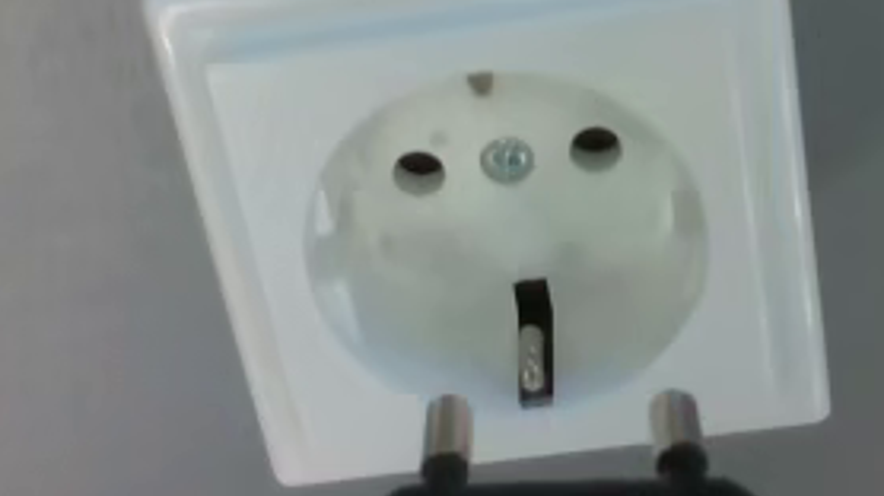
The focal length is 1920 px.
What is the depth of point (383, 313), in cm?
20.1
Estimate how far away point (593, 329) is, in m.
0.20
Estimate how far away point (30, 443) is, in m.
0.26
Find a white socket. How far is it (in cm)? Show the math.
Location: (472, 36)
Edge pixels: (189, 159), (794, 76)
Size in pixels = √((794 - 189)² + (159 - 76)²) = 611 px
Actual size ≈ 5.9 cm
Depth = focal length × actual size / size in pixels = 1920 × 5.9 / 611 = 18.5 cm
